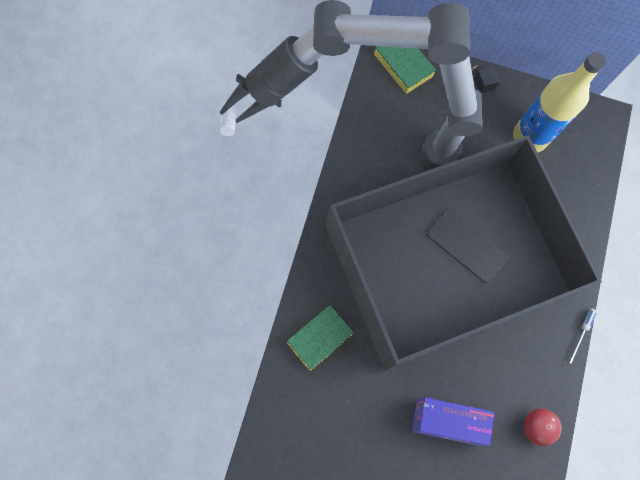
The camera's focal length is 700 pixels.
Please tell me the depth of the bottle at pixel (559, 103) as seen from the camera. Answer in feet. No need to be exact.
about 4 feet
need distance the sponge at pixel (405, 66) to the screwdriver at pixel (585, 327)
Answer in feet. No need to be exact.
about 2 feet
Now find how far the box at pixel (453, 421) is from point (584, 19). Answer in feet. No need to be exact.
about 3 feet
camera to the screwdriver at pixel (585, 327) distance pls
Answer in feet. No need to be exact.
about 4 feet
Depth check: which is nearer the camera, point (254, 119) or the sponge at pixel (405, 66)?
the sponge at pixel (405, 66)
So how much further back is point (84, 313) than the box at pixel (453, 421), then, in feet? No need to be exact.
about 3 feet
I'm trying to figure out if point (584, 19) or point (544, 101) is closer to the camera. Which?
point (544, 101)
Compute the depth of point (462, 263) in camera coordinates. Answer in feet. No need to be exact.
about 4 feet
